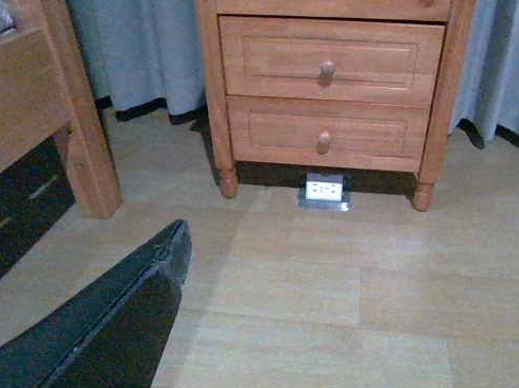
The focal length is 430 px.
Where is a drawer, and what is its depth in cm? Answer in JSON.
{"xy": [288, 58], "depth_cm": 72.5}
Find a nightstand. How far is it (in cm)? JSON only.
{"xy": [334, 43], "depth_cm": 70.6}
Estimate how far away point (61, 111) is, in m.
0.708
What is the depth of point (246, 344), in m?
0.638
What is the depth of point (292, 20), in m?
0.688
